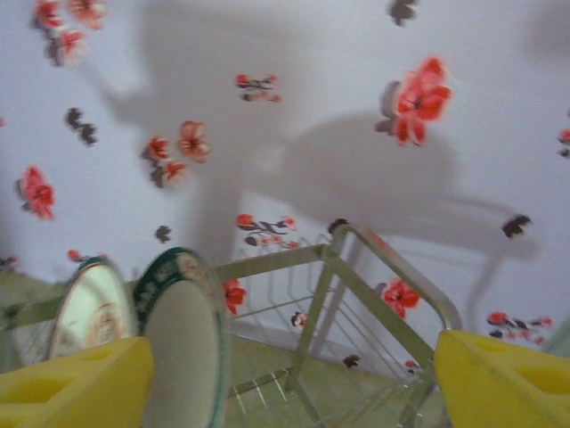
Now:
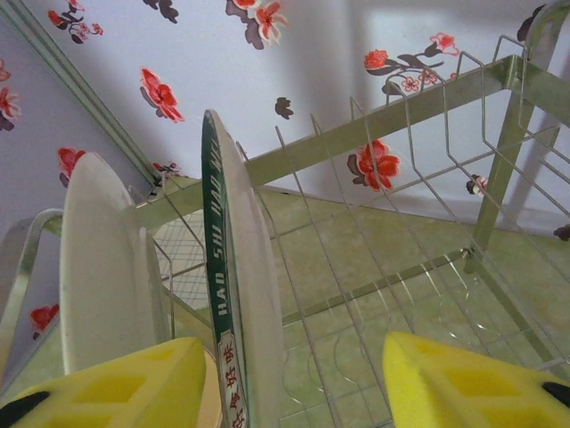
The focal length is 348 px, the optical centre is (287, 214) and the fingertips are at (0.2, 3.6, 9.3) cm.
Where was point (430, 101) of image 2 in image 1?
[282, 259]
